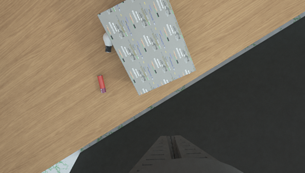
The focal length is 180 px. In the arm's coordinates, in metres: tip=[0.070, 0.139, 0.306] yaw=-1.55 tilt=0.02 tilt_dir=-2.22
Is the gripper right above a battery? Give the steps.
Battery: at (101, 83)
Going straight down, the gripper lands at: (154, 58)
Error right in the picture ≈ -0.144 m
Error up in the picture ≈ -0.077 m
Picture right, in the arm's axes = (cos(yaw), sin(yaw)) = (cos(-1.55), sin(-1.55)) = (0.021, -1.000)
Picture up, in the arm's axes = (-sin(yaw), cos(yaw)) = (1.000, 0.021)
Move = error right × picture right + error up × picture up = -0.144 × (0.021, -1.000) + (-0.077) × (1.000, 0.021) = (-0.080, 0.142) m
Goal = tip + move = (0.070, 0.139) + (-0.080, 0.142) = (-0.010, 0.281) m
Distance to move = √((-0.080)² + 0.142²) = 0.163 m
Lined up (within 0.02 m)? 0.163 ≥ 0.02, so no
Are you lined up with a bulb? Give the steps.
Bulb: at (107, 43)
Going straight down, the gripper lands at: (154, 58)
Error right in the picture ≈ -0.113 m
Error up in the picture ≈ 0.031 m
Picture right, in the arm's axes = (cos(yaw), sin(yaw)) = (cos(-1.55), sin(-1.55)) = (0.021, -1.000)
Picture up, in the arm's axes = (-sin(yaw), cos(yaw)) = (1.000, 0.021)
Move = error right × picture right + error up × picture up = -0.113 × (0.021, -1.000) + 0.031 × (1.000, 0.021) = (0.029, 0.114) m
Goal = tip + move = (0.070, 0.139) + (0.029, 0.114) = (0.099, 0.253) m
Distance to move = √(0.029² + 0.114²) = 0.118 m
Lined up (within 0.02 m)? 0.118 ≥ 0.02, so no
